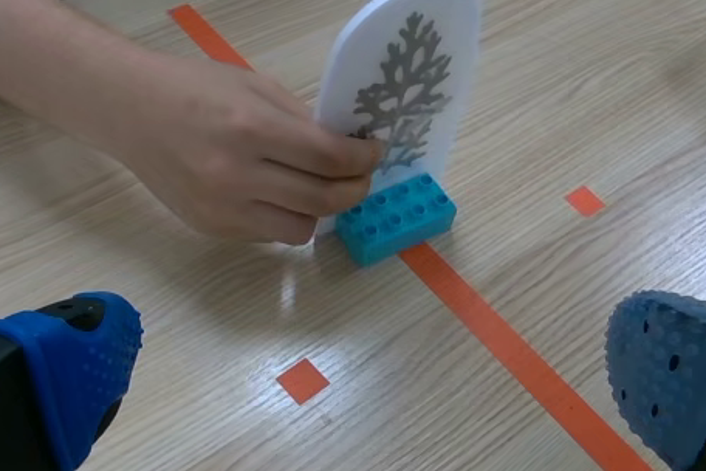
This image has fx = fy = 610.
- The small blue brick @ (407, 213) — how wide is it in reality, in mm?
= 36
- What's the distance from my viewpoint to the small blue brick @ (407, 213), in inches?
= 13.7
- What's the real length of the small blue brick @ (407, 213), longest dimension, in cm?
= 6.5
